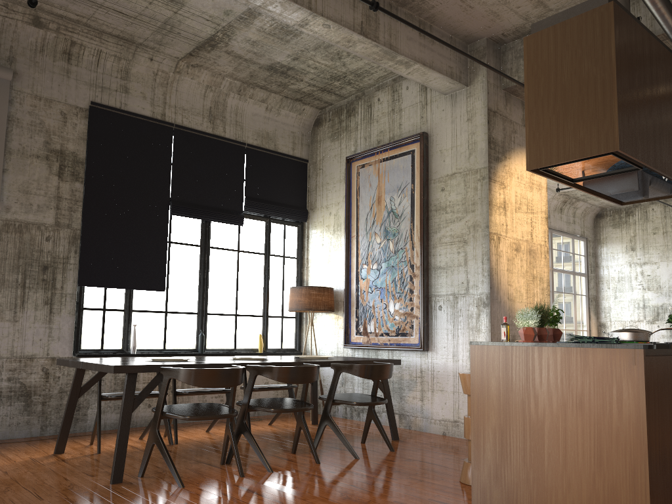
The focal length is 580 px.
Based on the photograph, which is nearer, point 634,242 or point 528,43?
point 528,43

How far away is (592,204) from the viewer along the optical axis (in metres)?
17.1

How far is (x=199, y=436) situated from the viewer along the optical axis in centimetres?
738

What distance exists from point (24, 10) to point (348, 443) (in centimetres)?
654

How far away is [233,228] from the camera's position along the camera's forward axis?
30.7 feet

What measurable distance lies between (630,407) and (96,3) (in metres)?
7.17

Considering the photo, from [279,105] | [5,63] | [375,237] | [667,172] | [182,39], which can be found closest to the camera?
[667,172]

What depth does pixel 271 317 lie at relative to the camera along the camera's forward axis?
9.74 metres

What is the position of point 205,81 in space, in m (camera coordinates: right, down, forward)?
(-2.01, -2.92, 8.95)

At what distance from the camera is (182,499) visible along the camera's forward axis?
4.54m

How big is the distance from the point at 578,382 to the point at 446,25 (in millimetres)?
5379

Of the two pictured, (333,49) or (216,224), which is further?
(216,224)

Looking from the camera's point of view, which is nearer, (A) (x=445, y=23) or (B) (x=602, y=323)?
(A) (x=445, y=23)

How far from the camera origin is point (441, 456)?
6343 mm

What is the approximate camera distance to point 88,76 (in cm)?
791

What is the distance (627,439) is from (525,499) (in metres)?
0.85

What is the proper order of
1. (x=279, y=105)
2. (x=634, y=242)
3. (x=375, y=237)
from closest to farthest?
1. (x=375, y=237)
2. (x=279, y=105)
3. (x=634, y=242)

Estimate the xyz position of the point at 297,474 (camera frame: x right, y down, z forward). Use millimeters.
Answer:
(-358, 1897, 5425)

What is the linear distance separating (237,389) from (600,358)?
6430mm

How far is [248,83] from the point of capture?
927 cm

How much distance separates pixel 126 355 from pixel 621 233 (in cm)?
1476

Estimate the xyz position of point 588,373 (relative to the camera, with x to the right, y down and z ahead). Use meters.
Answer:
(1.62, 0.66, 3.72)

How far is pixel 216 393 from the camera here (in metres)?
7.40
